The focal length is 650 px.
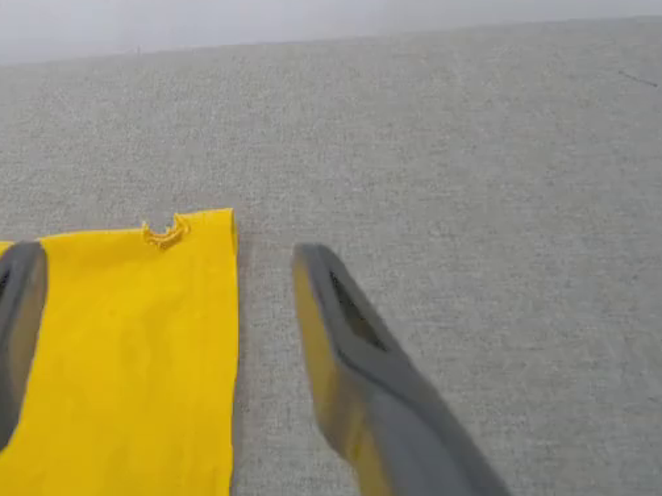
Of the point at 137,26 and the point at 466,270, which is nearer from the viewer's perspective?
the point at 466,270

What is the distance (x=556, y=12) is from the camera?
0.571m

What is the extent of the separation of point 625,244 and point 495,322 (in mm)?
76

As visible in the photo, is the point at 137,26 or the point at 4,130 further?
the point at 137,26

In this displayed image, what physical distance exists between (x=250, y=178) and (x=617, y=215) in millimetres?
162

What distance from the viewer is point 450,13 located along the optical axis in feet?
1.852

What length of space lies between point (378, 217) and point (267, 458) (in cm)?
12.2

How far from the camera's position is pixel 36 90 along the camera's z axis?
38.9cm

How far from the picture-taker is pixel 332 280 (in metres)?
0.099

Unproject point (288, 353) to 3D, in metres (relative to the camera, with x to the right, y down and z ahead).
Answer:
(-0.017, 0.039, 0.253)

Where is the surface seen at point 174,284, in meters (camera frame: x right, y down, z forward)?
(-0.064, 0.016, 0.264)

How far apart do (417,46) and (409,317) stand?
0.758 ft

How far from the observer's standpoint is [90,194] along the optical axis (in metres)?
0.306

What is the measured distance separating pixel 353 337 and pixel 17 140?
0.317m

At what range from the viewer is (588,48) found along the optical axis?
432 millimetres

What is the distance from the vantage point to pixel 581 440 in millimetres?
243

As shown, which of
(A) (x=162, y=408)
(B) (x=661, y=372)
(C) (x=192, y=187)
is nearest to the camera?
(A) (x=162, y=408)

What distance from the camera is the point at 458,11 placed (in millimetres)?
563

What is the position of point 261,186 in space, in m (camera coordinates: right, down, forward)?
(-0.033, -0.030, 0.315)

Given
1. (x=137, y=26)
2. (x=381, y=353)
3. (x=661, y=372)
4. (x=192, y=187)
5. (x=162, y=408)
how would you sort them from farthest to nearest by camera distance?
(x=137, y=26) → (x=192, y=187) → (x=661, y=372) → (x=162, y=408) → (x=381, y=353)

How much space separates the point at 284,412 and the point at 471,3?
43.4cm

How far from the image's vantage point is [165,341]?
248 millimetres

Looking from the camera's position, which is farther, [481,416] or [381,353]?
[481,416]
